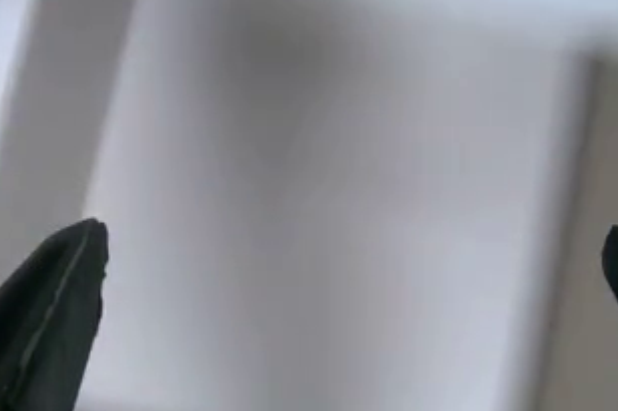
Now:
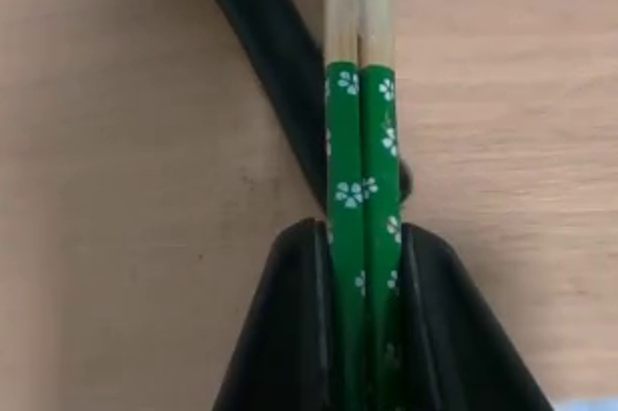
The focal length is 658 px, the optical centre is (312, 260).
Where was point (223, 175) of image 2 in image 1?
out of view
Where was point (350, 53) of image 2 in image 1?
out of view
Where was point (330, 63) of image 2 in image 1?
out of view
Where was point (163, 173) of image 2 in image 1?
out of view
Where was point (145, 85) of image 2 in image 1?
out of view
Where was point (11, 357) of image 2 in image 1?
out of view
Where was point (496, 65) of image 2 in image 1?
out of view
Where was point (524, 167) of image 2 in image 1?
out of view
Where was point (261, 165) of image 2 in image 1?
out of view
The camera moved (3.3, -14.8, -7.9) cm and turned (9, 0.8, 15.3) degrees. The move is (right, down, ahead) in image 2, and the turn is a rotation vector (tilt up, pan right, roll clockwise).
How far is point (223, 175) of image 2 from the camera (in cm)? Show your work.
Match in image 1: out of view, so can't triangulate
Estimated depth ≈ 18.0 cm
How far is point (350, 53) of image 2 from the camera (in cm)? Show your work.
Match in image 1: out of view, so can't triangulate
Estimated depth ≈ 15.2 cm
